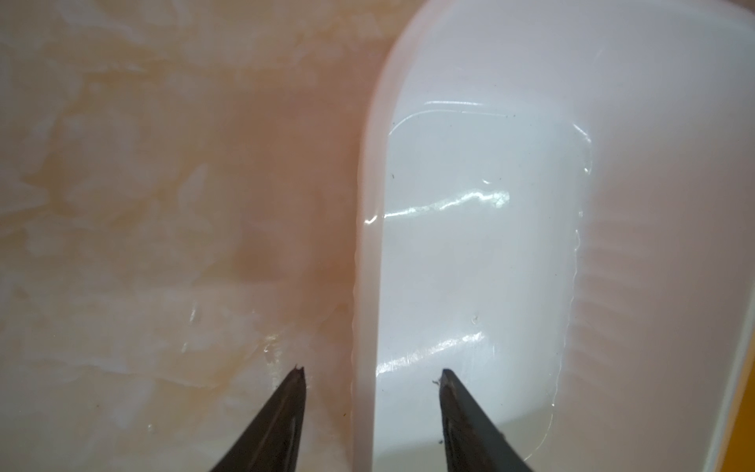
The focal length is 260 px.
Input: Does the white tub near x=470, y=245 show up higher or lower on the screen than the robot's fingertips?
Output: higher
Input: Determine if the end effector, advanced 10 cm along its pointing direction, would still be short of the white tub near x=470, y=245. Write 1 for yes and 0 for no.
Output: 0
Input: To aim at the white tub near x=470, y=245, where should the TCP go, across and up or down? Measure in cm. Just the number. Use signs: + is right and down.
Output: (+5.4, -1.8)
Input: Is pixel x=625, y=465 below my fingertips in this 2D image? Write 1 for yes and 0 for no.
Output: 1
